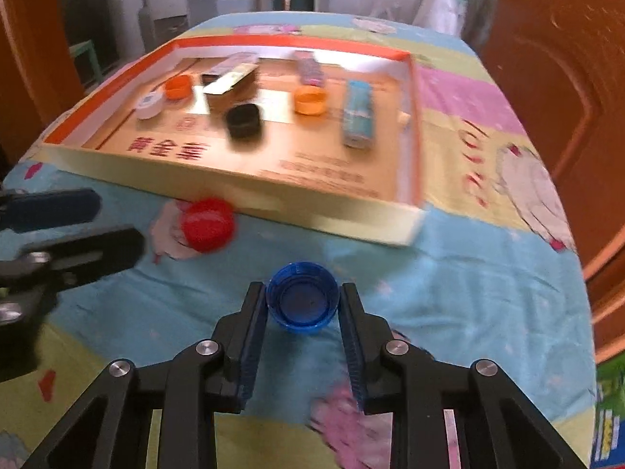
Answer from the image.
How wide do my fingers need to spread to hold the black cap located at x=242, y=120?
0.026m
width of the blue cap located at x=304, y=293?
0.030m
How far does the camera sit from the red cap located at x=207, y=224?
0.150m
